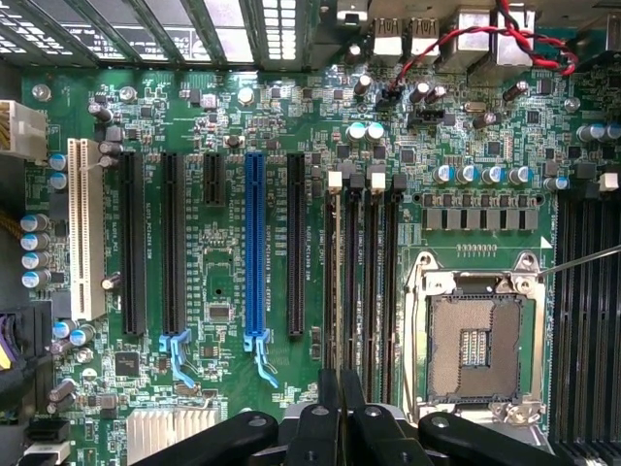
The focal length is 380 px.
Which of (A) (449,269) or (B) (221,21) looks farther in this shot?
(A) (449,269)

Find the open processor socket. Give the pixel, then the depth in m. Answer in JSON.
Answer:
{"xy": [477, 340], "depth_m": 0.205}

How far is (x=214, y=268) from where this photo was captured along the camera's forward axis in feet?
0.653

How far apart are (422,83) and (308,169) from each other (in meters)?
0.075

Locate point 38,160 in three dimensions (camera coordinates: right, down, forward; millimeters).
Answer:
(-134, -38, 186)

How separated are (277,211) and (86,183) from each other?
91mm

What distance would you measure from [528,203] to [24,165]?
0.263 metres

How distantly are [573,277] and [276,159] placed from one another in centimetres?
17.4

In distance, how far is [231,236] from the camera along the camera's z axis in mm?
199

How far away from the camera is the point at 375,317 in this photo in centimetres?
20.2

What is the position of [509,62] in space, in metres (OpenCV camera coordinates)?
(0.091, -0.079, 0.171)

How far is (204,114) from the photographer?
0.640 feet

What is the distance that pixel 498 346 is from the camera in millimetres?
206

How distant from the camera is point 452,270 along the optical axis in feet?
0.668

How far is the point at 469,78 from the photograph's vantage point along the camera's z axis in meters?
0.198

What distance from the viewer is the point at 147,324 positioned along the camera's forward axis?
0.198 meters

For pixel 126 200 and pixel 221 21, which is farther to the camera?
pixel 126 200

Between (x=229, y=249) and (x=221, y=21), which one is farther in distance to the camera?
(x=229, y=249)
